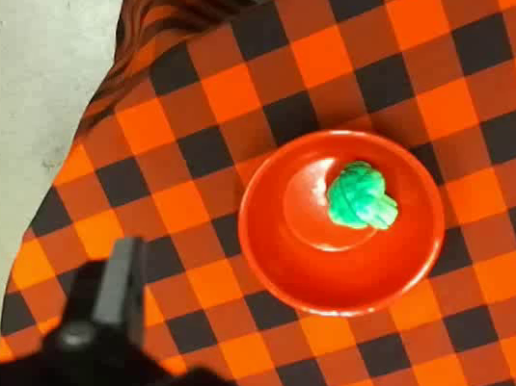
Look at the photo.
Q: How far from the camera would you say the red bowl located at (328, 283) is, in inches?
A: 25.0 in
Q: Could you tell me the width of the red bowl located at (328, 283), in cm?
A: 16.9 cm
